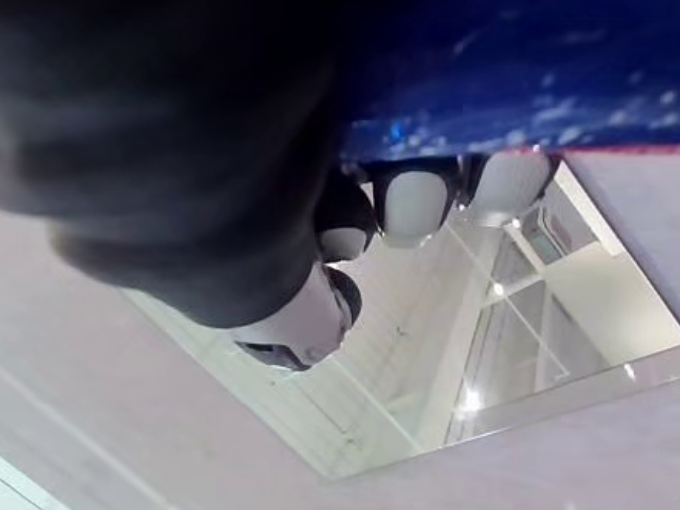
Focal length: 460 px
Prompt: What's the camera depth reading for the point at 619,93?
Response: 70 mm

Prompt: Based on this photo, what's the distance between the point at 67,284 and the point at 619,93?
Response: 750 mm

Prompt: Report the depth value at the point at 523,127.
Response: 77 mm

